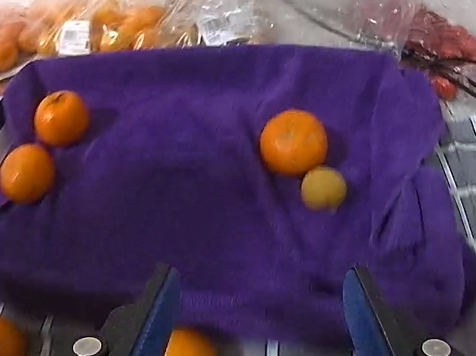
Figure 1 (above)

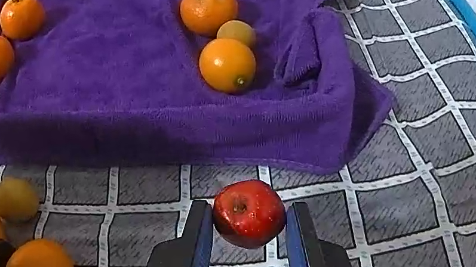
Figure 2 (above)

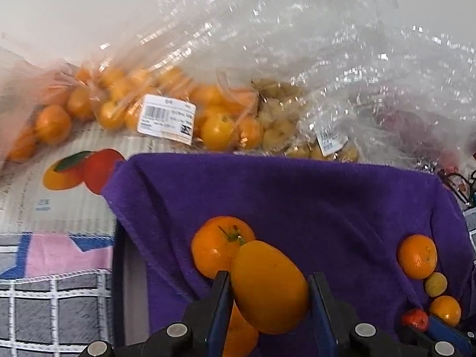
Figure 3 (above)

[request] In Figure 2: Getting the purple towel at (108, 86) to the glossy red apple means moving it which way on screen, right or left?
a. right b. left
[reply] a.
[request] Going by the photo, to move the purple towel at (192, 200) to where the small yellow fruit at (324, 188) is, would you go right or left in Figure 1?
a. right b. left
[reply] a.
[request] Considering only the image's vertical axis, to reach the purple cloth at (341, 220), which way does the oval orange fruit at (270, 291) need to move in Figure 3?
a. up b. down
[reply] a.
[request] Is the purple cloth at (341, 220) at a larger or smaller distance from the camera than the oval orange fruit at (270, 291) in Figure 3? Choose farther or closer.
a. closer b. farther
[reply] b.
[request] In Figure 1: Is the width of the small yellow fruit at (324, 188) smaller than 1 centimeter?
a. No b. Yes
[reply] a.
